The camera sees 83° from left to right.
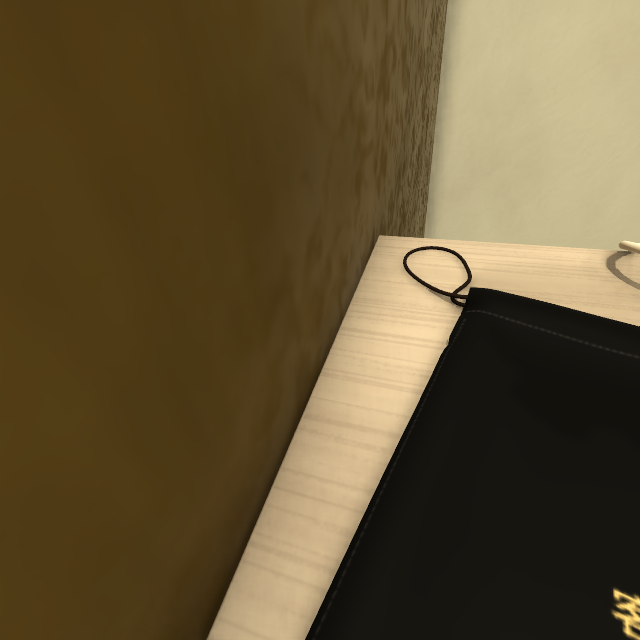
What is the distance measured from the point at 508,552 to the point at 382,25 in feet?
0.985

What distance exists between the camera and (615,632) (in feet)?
0.360

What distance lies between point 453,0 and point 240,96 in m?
0.911

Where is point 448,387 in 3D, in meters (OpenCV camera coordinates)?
(0.062, 0.032, 0.174)

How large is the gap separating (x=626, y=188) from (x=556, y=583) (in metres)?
1.033

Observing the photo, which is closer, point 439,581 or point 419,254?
point 439,581

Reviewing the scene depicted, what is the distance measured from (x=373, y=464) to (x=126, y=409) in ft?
0.378

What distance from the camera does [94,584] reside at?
0.073m

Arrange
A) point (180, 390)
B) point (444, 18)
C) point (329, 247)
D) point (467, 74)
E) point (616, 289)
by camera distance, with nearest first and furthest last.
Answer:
point (180, 390) → point (329, 247) → point (616, 289) → point (444, 18) → point (467, 74)

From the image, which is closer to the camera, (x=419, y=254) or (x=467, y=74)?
(x=419, y=254)

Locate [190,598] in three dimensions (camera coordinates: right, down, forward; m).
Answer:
(-0.039, 0.083, 0.109)

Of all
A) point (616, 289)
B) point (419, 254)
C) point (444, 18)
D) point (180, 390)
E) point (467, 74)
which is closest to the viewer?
point (180, 390)

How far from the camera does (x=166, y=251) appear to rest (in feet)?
0.263

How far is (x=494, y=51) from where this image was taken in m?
0.763

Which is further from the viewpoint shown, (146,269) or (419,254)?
(419,254)

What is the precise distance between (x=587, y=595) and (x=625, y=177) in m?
1.023

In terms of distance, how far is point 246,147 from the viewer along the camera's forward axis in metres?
0.105

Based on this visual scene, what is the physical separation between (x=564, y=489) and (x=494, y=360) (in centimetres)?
6.6

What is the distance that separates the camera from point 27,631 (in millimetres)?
61

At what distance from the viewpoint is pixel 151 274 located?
77mm

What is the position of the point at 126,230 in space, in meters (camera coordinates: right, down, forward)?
(-0.037, -0.017, 0.069)

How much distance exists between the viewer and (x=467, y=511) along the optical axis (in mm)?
137

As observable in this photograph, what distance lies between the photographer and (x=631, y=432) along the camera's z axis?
15.9 centimetres
